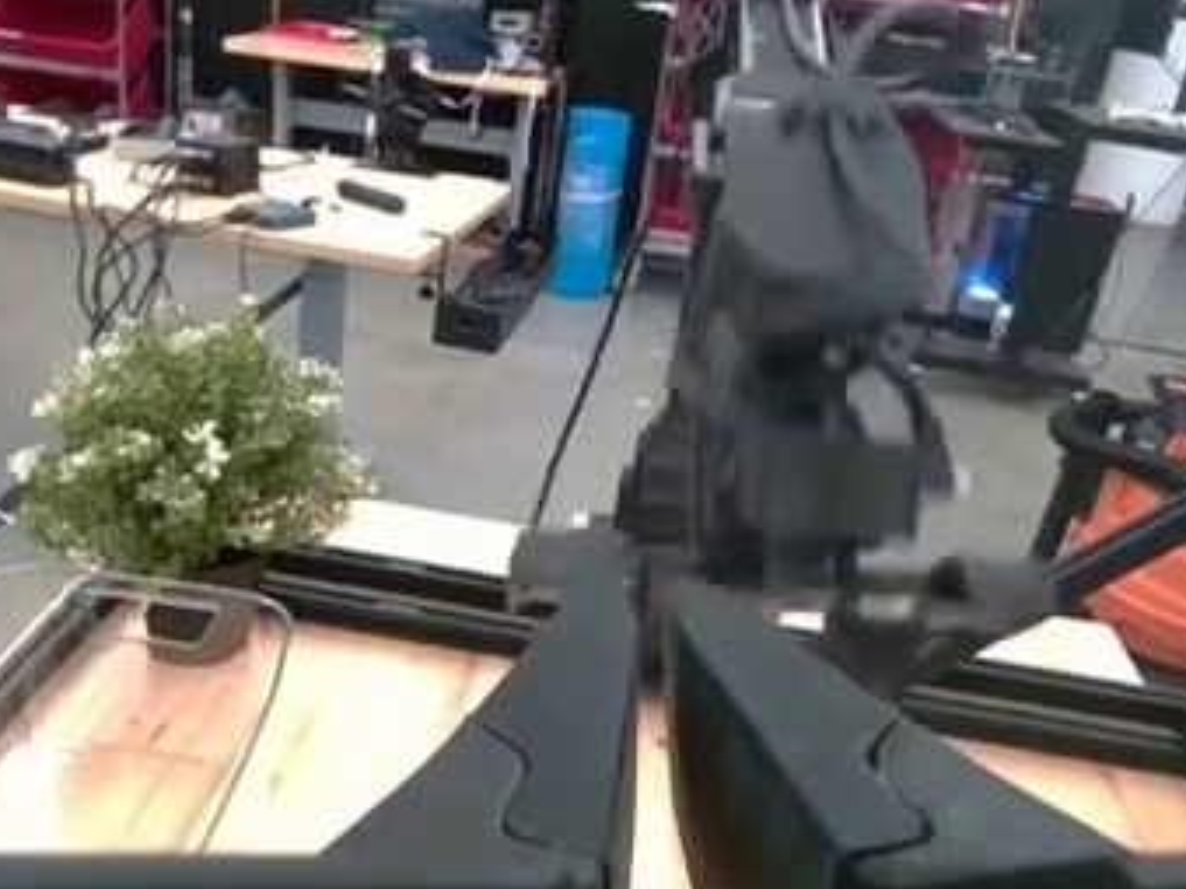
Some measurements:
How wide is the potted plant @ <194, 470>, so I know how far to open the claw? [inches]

7.0

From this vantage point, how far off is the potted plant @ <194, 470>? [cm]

61.6

